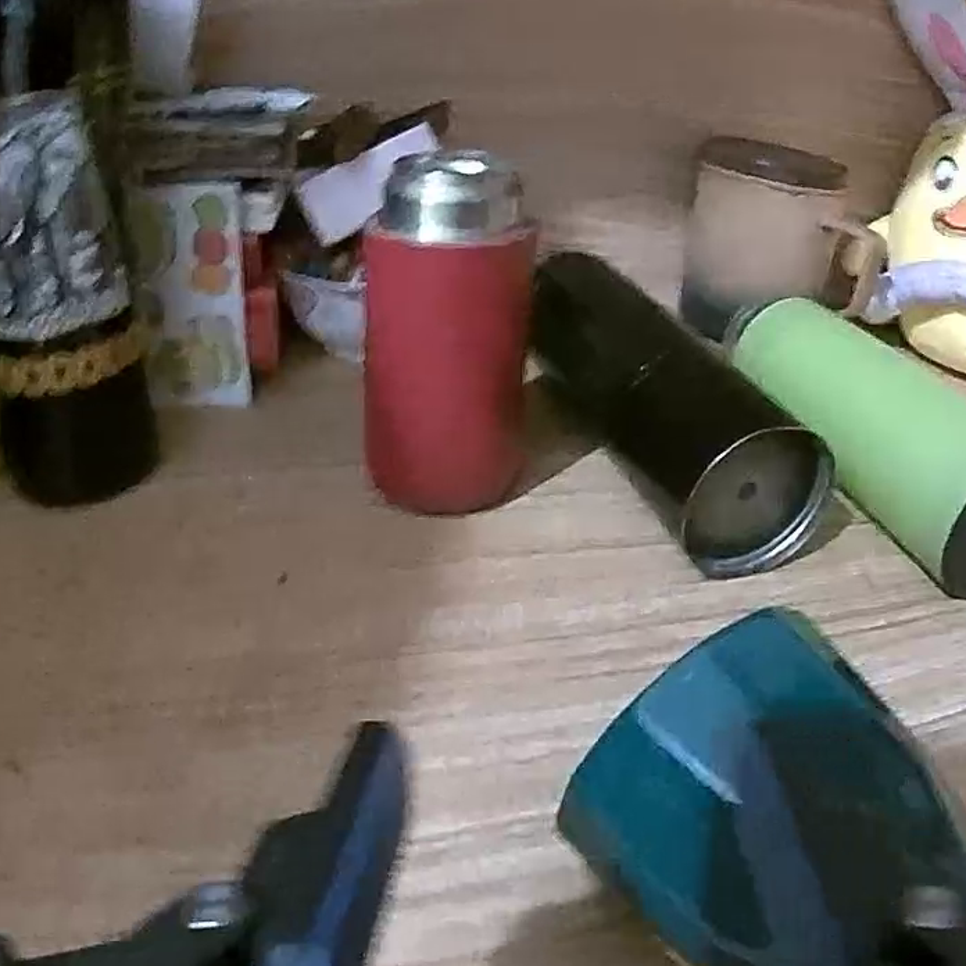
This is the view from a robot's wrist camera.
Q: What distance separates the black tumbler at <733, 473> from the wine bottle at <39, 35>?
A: 0.286m
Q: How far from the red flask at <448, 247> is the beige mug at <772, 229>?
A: 0.250m
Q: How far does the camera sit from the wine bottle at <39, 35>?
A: 0.204m
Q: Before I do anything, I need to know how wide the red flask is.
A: 0.057m
